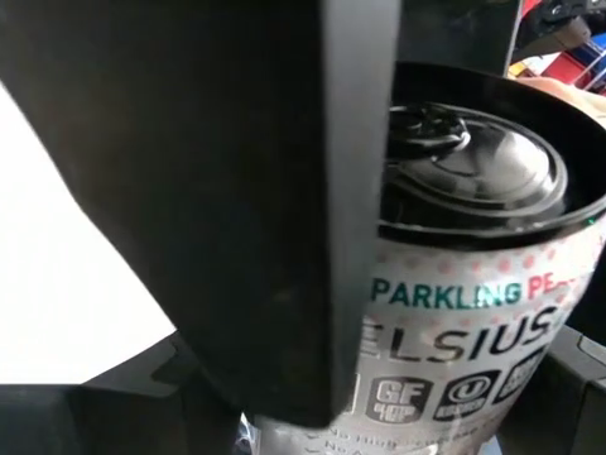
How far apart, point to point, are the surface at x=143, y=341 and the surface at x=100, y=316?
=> 3.8 cm
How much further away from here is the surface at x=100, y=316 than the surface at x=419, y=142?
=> 25.0 cm
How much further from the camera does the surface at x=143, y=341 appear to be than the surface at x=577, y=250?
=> 27.2 cm
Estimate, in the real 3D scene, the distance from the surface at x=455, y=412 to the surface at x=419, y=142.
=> 4.3 cm
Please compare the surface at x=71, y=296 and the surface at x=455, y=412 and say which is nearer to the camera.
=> the surface at x=455, y=412
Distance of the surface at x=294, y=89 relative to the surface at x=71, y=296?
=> 34.3 cm
